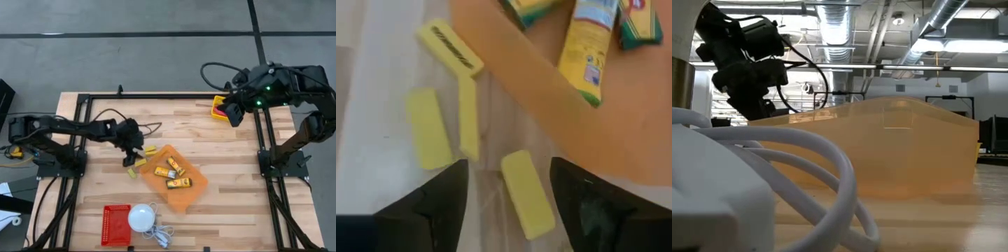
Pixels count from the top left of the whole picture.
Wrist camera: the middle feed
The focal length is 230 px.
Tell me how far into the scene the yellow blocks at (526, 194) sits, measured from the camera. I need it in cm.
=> 15.2 cm from the camera.
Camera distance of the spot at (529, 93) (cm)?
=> Depth: 17.7 cm.
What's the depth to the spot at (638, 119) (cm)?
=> Approximately 19.7 cm.
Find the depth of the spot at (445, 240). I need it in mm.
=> Roughly 68 mm from the viewpoint.
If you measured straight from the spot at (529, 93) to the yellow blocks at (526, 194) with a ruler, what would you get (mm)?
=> Straight line: 75 mm.
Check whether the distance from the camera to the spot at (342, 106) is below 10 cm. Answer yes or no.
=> no
